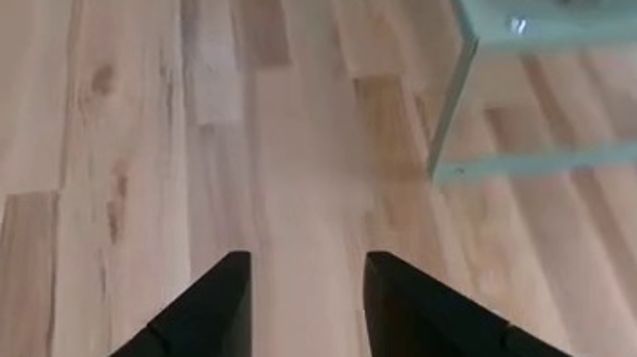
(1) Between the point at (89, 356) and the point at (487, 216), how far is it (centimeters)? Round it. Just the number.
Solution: 27
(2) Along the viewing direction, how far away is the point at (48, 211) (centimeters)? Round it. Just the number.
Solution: 39
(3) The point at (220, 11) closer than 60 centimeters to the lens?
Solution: yes
